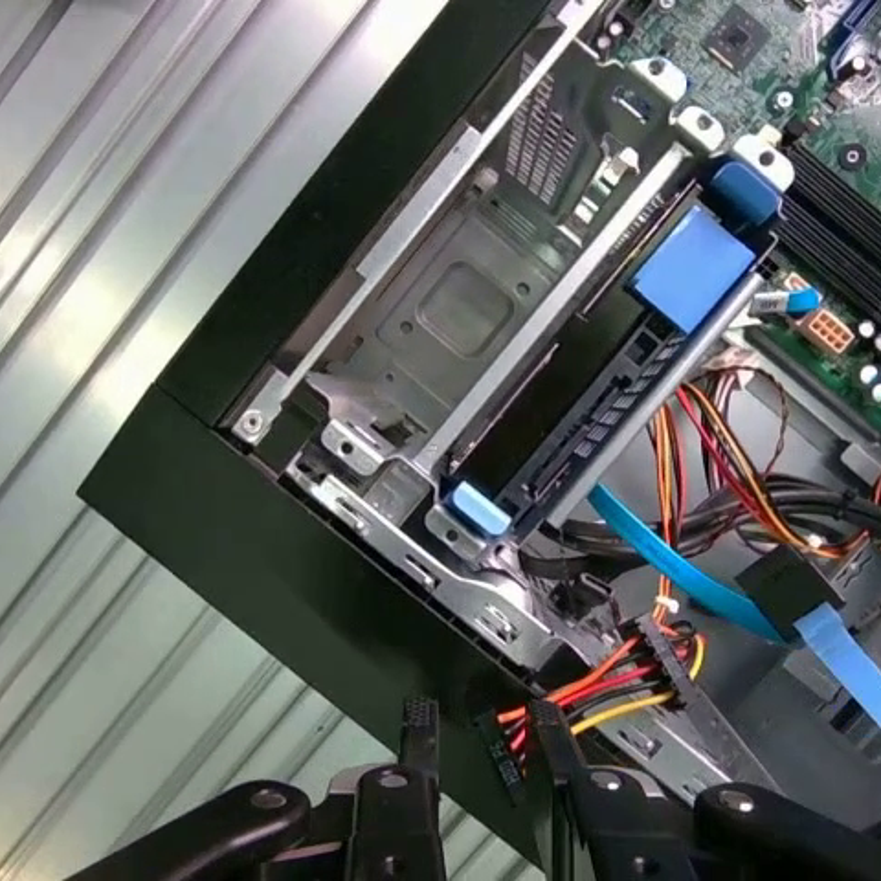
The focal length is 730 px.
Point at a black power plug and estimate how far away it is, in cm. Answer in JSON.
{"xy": [498, 751], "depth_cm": 17.0}
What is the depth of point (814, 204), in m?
0.311
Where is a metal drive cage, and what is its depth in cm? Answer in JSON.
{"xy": [456, 312], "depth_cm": 34.0}
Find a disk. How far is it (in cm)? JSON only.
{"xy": [623, 386], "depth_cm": 19.3}
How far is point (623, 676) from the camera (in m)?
0.178
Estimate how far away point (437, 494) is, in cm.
19.4
